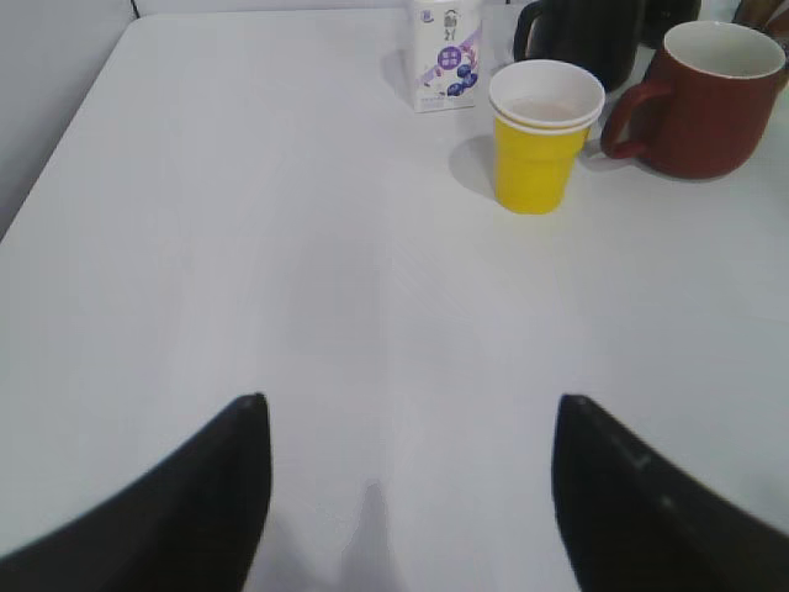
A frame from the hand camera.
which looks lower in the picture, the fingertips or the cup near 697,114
the fingertips
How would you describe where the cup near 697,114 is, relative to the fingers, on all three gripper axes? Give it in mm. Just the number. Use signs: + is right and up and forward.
195, 30, 319
